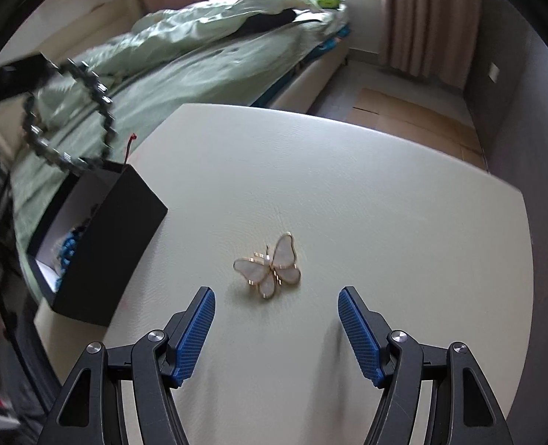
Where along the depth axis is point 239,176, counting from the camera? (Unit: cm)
18.7 cm

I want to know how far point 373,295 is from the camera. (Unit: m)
0.122 m

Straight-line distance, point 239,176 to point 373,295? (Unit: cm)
13.7 cm

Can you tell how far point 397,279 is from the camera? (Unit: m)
0.124 m

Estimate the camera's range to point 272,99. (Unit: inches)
21.7 in

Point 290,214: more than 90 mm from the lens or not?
yes

